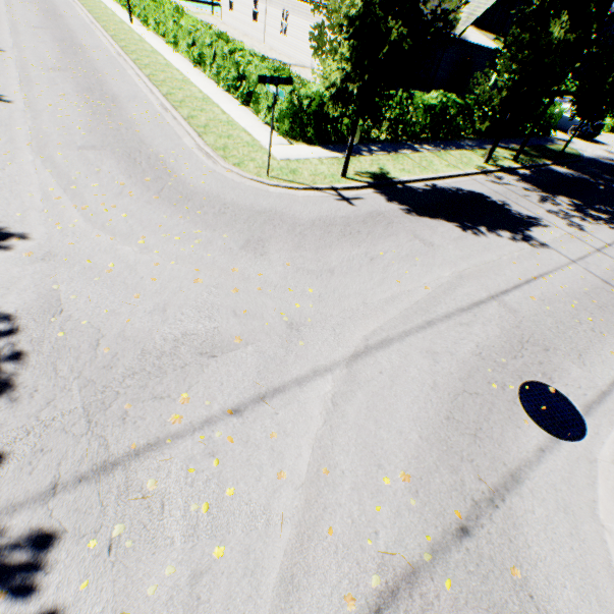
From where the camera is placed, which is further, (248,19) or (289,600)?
(248,19)

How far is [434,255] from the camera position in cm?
846

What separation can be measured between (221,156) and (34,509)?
9.64 meters

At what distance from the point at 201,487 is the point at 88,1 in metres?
38.1

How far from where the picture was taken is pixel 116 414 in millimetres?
4258

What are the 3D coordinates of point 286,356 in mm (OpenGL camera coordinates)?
(-331, -829, -5361)

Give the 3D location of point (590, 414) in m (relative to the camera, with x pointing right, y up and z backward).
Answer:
(4.93, -1.89, -5.58)

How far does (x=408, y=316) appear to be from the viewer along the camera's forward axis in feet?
21.6

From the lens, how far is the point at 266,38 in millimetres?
27409

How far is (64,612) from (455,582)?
3920 millimetres

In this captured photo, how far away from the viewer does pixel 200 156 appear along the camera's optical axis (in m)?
10.2

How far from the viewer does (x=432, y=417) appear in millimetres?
4997

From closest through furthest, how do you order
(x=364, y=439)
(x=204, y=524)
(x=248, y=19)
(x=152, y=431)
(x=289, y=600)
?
(x=289, y=600), (x=204, y=524), (x=152, y=431), (x=364, y=439), (x=248, y=19)

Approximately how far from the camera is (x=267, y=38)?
2730cm

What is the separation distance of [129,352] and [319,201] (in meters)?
6.59

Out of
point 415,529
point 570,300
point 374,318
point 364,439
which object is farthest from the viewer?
point 570,300

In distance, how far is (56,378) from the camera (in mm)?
4472

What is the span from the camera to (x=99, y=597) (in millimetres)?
3040

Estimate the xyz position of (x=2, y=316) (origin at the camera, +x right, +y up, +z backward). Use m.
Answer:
(-4.63, -0.15, -5.01)

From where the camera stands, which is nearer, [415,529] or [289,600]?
[289,600]

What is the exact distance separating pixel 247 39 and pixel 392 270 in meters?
30.4

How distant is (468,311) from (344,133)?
10.0 metres

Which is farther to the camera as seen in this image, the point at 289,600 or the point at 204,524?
the point at 204,524
